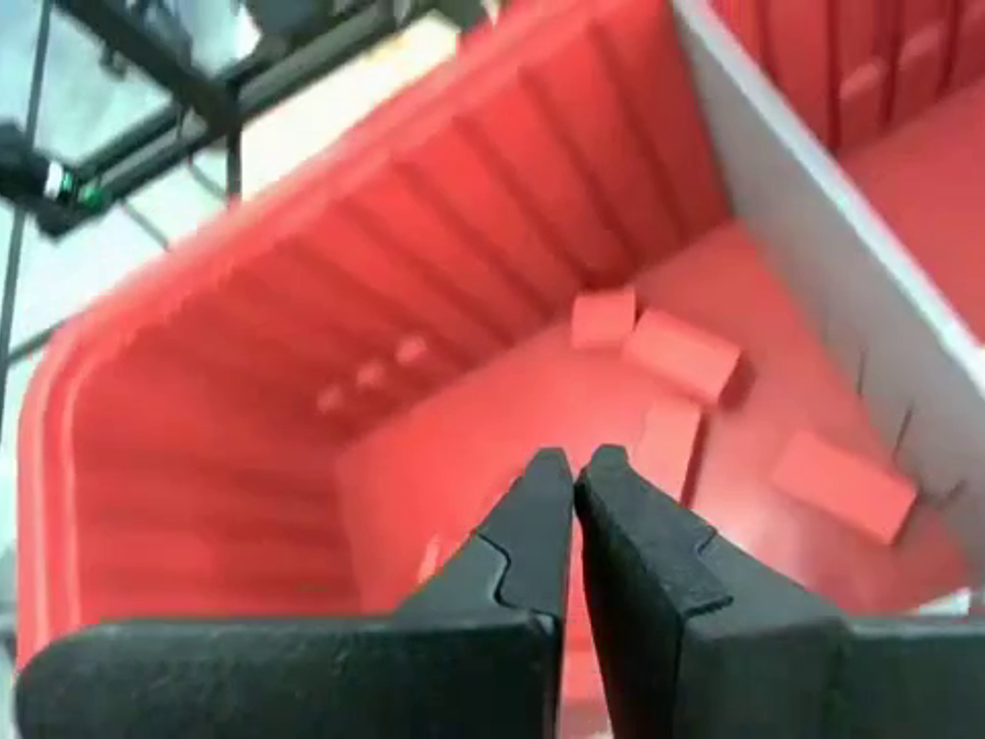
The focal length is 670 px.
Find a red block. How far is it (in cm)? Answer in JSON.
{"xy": [842, 483], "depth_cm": 32.5}
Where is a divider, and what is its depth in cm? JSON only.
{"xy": [979, 491], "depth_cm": 24.1}
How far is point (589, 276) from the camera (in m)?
0.407
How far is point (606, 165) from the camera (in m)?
0.339
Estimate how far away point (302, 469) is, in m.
0.432
